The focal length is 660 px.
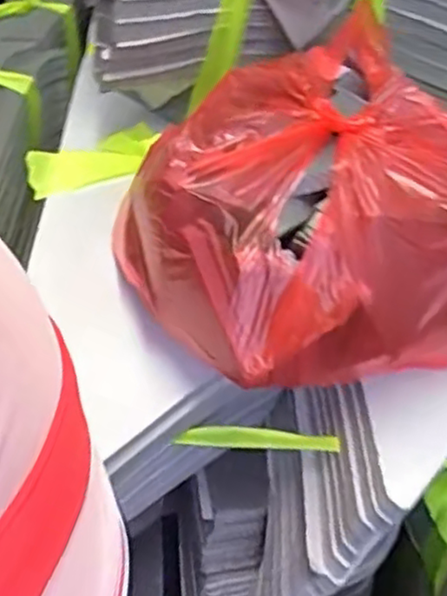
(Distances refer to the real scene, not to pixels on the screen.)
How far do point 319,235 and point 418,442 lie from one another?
0.600 feet

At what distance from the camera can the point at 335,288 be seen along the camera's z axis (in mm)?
414

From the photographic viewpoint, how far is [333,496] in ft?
1.766

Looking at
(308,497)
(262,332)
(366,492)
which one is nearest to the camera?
(262,332)

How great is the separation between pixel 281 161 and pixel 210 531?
0.416 meters

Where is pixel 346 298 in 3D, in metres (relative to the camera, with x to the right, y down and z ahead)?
(0.075, -0.002, 0.413)

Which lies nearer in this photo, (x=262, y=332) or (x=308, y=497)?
(x=262, y=332)

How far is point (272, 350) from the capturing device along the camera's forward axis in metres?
0.402

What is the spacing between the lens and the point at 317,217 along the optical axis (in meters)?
0.407

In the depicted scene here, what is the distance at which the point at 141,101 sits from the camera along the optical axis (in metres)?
0.790

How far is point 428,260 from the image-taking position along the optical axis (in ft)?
1.397

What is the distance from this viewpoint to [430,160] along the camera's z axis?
435 mm

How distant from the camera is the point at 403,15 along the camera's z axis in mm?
656

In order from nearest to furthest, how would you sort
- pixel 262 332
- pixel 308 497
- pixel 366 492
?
pixel 262 332, pixel 366 492, pixel 308 497

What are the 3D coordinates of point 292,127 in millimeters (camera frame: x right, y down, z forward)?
(46, -116, 439)

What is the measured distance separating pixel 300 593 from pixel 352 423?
0.171m

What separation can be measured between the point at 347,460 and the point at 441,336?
0.401 ft

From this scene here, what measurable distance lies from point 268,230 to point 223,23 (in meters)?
0.297

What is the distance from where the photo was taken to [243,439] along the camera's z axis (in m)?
0.547

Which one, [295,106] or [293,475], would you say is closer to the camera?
[295,106]

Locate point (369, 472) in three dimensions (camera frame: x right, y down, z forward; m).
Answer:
(0.100, 0.118, 0.485)

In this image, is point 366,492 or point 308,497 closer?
point 366,492

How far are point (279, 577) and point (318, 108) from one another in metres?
0.410
